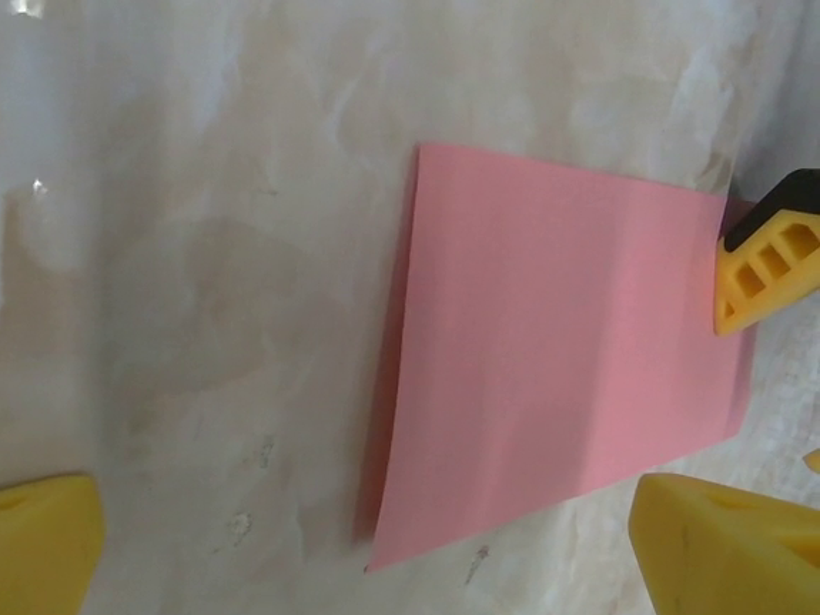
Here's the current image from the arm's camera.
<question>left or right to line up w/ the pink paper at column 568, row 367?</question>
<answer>right</answer>
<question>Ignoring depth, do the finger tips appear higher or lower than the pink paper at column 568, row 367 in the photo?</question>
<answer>lower</answer>
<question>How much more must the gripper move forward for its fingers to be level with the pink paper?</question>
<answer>2.5 inches</answer>
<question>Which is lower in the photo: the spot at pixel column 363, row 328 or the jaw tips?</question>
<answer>the jaw tips</answer>
